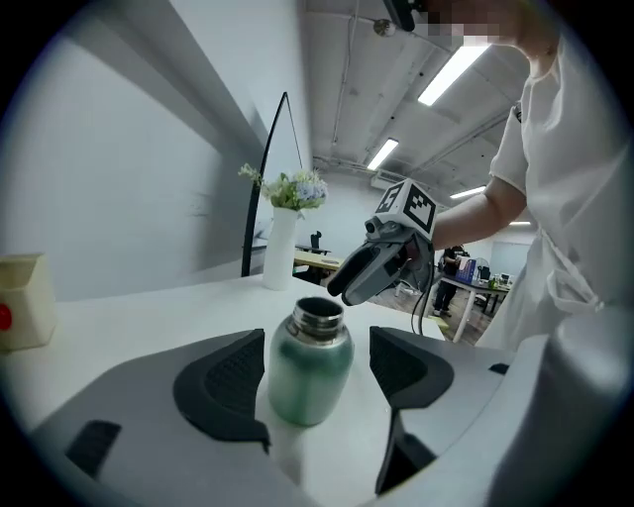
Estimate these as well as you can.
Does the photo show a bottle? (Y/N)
Y
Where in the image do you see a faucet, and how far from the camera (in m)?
can't see any faucet
